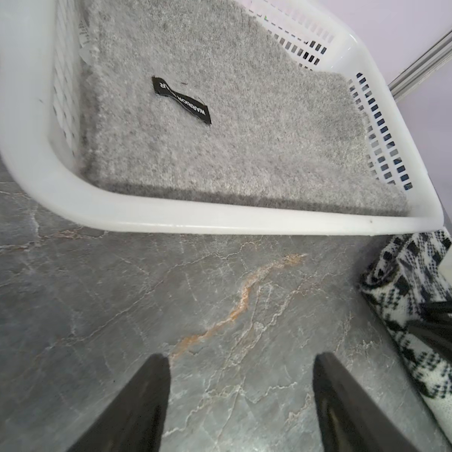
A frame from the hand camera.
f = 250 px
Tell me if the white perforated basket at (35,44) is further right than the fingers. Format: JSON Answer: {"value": false}
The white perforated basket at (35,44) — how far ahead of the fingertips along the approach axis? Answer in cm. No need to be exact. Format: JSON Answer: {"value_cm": 5}
